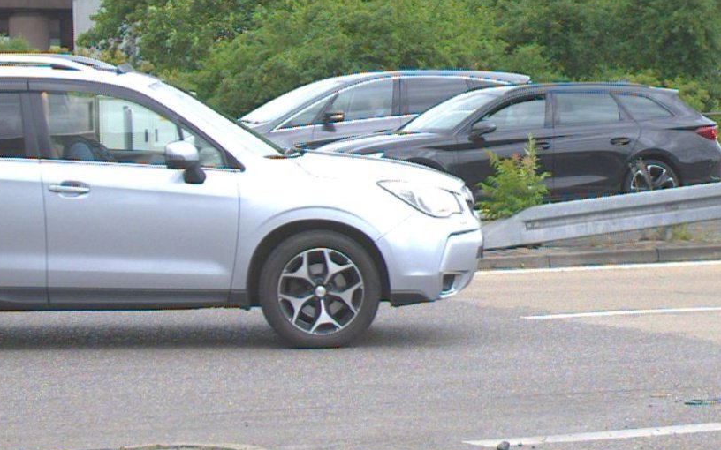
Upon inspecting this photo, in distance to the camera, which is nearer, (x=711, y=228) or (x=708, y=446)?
(x=708, y=446)

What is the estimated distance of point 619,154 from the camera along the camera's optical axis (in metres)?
31.6

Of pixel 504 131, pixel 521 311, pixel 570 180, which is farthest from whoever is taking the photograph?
pixel 504 131

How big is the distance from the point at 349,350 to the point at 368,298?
35 cm

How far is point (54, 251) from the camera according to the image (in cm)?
1745

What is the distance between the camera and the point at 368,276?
1740 cm

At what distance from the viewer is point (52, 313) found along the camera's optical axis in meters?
17.5

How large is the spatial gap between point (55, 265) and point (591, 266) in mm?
8191

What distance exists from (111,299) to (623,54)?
37.0m

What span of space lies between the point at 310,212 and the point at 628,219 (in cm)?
858

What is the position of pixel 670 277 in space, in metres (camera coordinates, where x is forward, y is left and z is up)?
(23.59, -2.40, -0.41)

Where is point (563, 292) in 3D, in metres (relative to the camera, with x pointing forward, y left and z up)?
(21.96, -1.47, -0.49)

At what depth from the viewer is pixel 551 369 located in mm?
16343

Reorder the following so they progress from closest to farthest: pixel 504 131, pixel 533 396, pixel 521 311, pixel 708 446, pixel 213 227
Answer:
pixel 708 446 < pixel 533 396 < pixel 213 227 < pixel 521 311 < pixel 504 131

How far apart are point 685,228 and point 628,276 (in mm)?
2135

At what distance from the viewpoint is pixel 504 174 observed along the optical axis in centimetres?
3117

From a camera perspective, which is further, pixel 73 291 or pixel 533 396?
pixel 73 291

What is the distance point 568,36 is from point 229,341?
3591 centimetres

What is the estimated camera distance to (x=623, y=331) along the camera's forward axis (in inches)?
735

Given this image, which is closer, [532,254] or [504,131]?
[532,254]

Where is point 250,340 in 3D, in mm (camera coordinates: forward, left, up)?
(17441, 634, -661)

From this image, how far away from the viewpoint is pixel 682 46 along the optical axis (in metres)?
53.1

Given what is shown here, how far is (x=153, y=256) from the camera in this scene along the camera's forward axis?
686 inches
